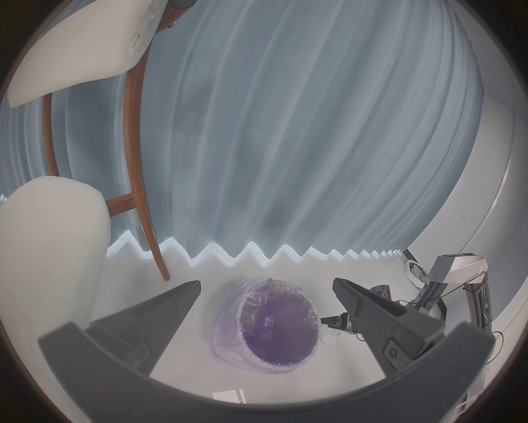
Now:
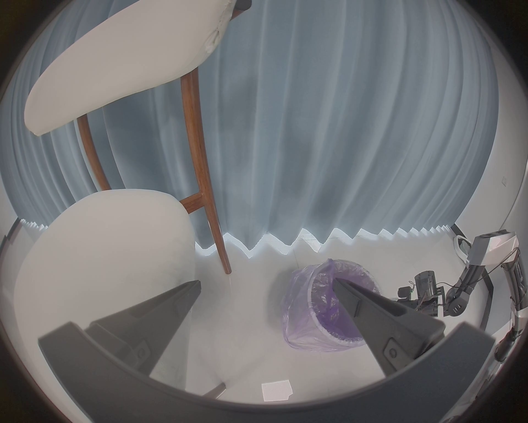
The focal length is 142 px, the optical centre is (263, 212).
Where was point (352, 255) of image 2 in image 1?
[299, 273]
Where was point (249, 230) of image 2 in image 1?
[191, 238]
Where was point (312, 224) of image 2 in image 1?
[260, 238]
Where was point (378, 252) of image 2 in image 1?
[326, 272]
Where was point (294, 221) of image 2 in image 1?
[240, 234]
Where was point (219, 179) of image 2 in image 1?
[165, 180]
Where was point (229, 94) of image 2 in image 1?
[187, 93]
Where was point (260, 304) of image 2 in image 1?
[196, 316]
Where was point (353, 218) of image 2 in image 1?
[303, 237]
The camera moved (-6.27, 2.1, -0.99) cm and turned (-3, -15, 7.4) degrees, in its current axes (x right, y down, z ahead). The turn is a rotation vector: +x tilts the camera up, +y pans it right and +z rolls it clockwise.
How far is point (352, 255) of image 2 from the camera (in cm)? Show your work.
Match in image 1: (299, 273)
Lens distortion: too large to triangulate
Depth by eye: about 69.3 cm
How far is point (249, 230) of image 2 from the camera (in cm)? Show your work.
Match in image 1: (191, 238)
Lens distortion: too large to triangulate
Depth by eye: about 55.4 cm
